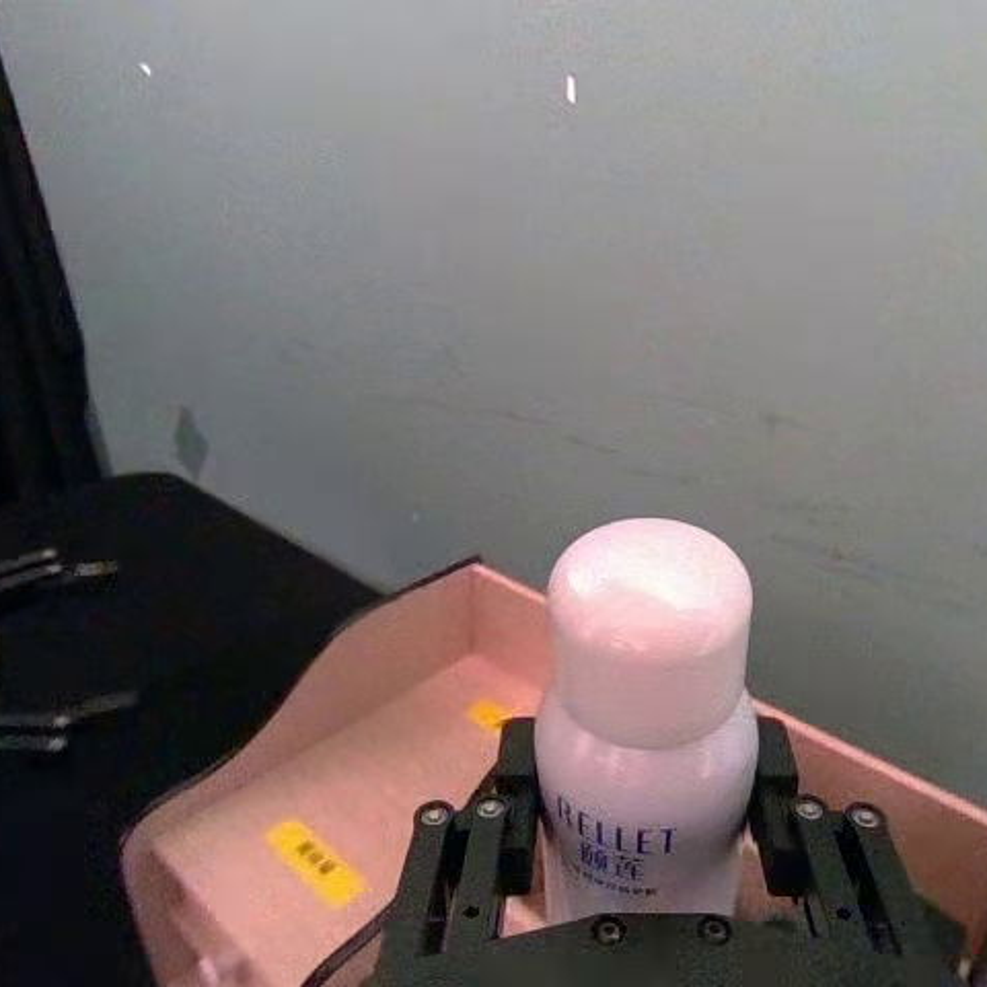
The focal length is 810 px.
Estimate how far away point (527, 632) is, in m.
0.40
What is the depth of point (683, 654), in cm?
12.0
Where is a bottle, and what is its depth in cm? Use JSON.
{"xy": [644, 735], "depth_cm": 12.8}
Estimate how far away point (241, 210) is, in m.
0.61
